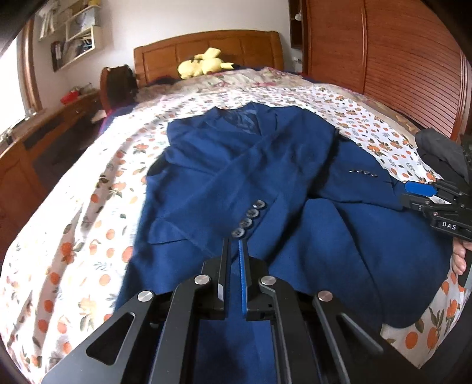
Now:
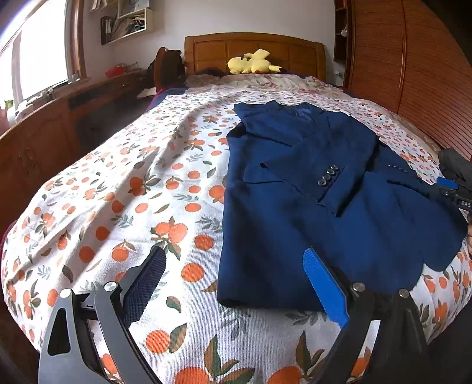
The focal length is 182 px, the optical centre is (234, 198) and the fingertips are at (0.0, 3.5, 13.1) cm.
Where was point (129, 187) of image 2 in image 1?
[62, 255]
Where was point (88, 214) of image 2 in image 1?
[38, 287]
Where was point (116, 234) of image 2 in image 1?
[57, 307]
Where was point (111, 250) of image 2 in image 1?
[56, 322]
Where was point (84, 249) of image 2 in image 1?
[40, 321]
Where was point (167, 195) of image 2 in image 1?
[88, 264]
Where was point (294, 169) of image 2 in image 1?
[203, 219]
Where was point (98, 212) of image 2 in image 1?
[43, 286]
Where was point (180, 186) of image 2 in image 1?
[98, 251]
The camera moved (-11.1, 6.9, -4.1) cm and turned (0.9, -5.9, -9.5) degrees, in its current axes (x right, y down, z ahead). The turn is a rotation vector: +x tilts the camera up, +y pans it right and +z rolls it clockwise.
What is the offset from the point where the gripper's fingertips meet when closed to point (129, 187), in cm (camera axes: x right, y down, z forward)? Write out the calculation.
Same point in image 1: (62, 255)
Lens distortion: too large to triangulate
Depth ~ 25.4 cm
Right of the camera ~ -16.6 cm
Down from the camera ~ -1.8 cm
From the fingertips = (right, down, depth) - fingertips = (-16.6, -1.8, 25.4) - (0.0, 3.5, 13.1) = (-16.6, -5.3, 12.3) cm
Between the fingers? no
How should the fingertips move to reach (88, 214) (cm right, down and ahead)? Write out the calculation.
Same point in image 1: (38, 287)
Lens distortion: too large to triangulate
Depth ~ 20.5 cm
Right of the camera ~ -21.9 cm
Down from the camera ~ 2.3 cm
From the fingertips = (right, down, depth) - fingertips = (-21.9, 2.3, 20.5) - (0.0, 3.5, 13.1) = (-21.9, -1.2, 7.4) cm
Between the fingers? no
